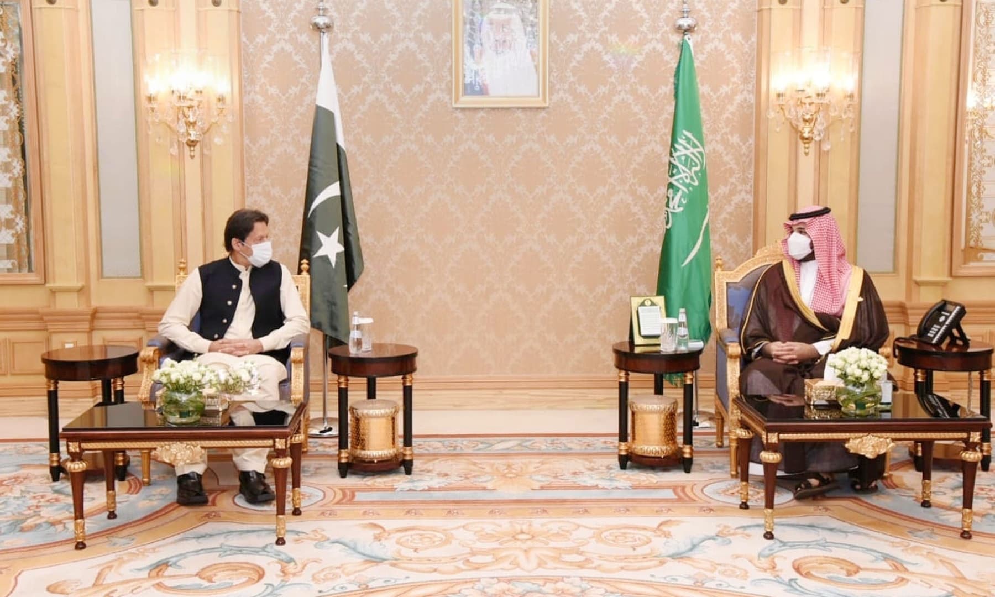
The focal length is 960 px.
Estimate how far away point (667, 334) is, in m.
5.32
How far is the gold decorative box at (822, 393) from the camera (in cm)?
439.8
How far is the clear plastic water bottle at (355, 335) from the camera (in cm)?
533.6
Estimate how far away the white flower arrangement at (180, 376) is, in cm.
409.4
